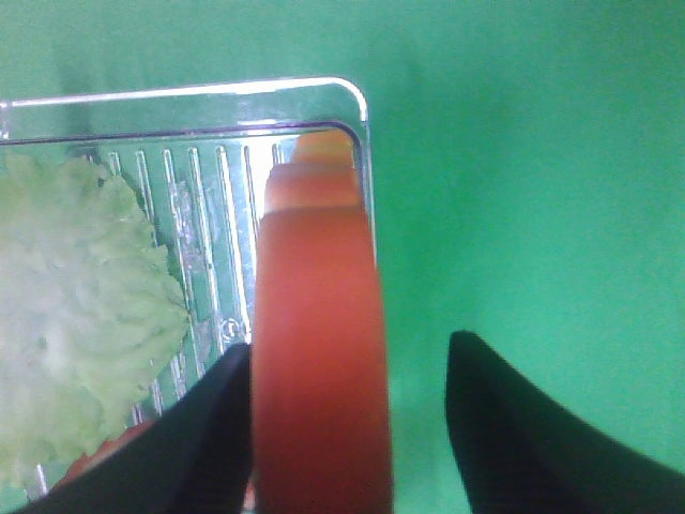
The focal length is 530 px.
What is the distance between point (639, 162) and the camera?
19.2cm

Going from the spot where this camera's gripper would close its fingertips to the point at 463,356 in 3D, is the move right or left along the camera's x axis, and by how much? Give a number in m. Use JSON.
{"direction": "right", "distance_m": 0.023}

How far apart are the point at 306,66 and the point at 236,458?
0.142 meters

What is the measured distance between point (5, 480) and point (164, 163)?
0.408 ft

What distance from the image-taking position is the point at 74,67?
0.207m

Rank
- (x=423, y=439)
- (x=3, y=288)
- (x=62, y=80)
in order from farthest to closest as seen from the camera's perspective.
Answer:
(x=423, y=439) → (x=62, y=80) → (x=3, y=288)

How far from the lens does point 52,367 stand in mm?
197

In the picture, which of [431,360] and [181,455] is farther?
[431,360]

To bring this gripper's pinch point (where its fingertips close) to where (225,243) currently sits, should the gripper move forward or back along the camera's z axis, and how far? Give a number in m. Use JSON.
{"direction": "forward", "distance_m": 0.095}

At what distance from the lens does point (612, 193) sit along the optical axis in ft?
0.643

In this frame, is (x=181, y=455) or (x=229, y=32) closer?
(x=181, y=455)

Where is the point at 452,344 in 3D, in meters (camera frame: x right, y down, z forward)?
(0.023, 0.022, 0.113)

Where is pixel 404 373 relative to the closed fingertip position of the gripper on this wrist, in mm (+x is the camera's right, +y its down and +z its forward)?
(26, 26, 108)

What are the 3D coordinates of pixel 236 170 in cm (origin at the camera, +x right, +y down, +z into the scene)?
(-4.1, -2.6, 20.8)

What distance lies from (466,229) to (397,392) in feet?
0.253

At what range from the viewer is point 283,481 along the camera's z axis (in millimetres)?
76

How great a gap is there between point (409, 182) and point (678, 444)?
0.153 metres

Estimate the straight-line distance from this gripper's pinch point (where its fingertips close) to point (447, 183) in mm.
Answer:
106

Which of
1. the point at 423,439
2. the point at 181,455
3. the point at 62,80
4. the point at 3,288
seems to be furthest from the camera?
the point at 423,439

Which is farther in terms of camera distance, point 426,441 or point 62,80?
point 426,441

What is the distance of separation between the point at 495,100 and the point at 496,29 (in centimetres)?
2.4

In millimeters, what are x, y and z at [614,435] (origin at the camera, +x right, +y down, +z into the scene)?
(112, 81, 223)

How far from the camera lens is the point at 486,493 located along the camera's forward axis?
96 millimetres

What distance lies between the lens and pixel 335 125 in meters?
0.202

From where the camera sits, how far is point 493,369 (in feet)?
0.321

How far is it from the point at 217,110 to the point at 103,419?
0.420 feet

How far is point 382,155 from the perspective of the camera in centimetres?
20.4
